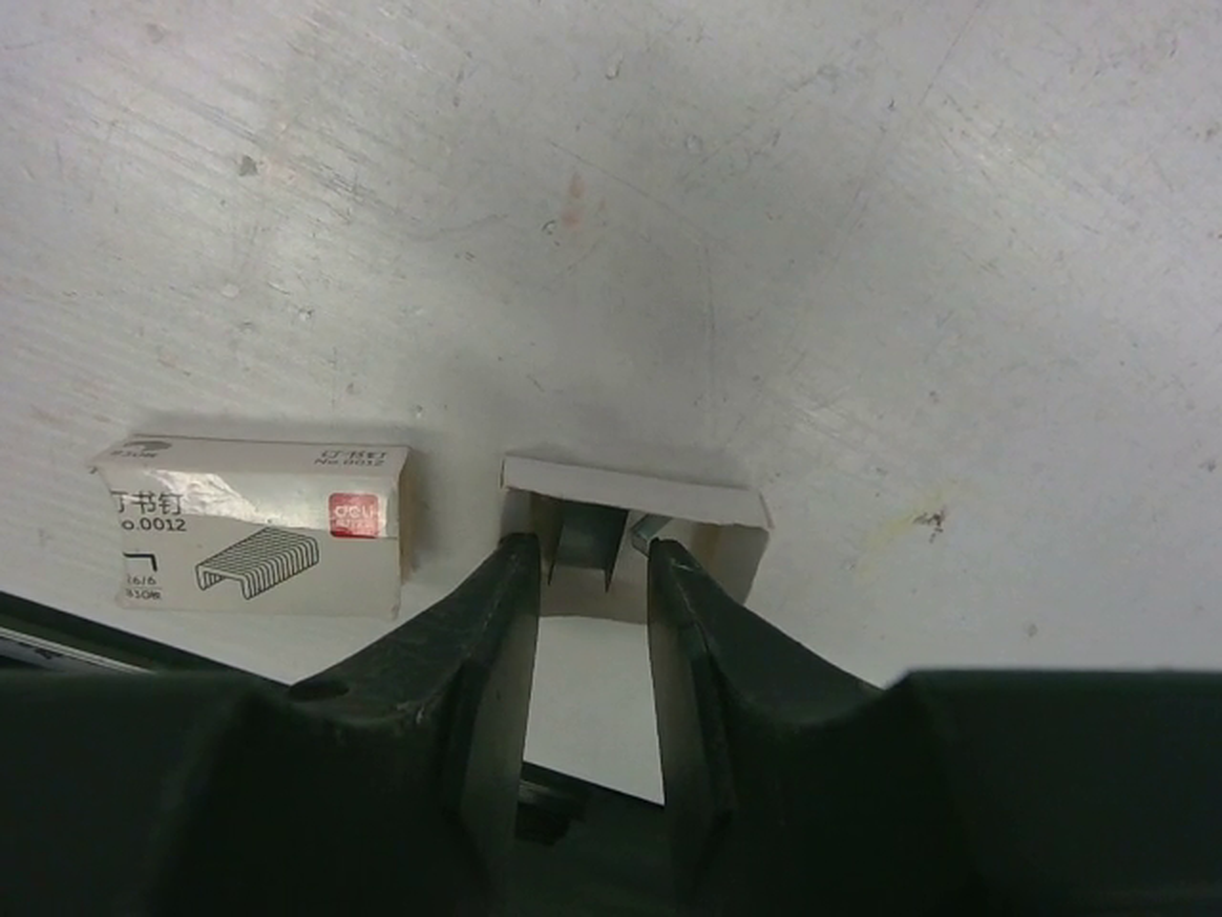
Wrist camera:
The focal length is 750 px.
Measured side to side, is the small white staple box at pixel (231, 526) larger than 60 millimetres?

no

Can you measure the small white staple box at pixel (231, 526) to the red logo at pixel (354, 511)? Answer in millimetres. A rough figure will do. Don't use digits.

twenty-two millimetres

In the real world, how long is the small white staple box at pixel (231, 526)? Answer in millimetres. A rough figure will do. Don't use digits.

forty-nine millimetres

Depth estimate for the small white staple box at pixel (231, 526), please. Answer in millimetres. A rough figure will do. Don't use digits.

one hundred thirty-two millimetres

